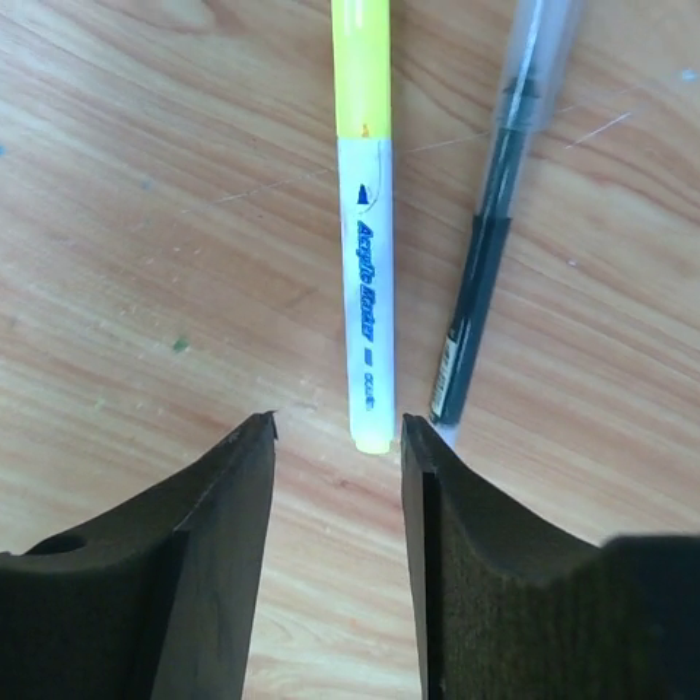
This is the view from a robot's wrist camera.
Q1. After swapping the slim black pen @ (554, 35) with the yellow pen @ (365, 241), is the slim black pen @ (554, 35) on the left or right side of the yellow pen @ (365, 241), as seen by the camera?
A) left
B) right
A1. A

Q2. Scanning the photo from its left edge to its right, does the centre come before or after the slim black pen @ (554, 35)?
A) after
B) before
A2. B

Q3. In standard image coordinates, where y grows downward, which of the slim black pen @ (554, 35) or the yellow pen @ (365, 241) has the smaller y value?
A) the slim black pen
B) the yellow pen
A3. A

